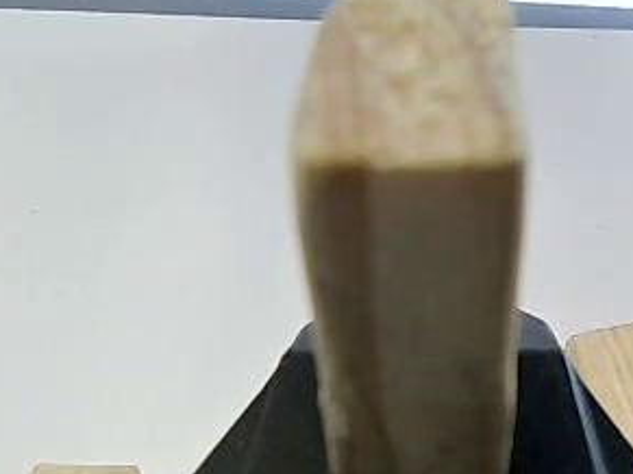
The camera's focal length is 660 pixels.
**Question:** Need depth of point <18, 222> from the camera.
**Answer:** 284 mm.

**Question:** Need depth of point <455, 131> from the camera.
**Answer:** 44 mm.

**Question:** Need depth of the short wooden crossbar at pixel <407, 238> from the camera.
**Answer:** 46 mm.

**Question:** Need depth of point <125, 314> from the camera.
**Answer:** 238 mm.

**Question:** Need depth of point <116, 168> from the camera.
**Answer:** 314 mm.

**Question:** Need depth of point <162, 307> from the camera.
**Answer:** 240 mm.

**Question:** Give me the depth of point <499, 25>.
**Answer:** 50 mm.

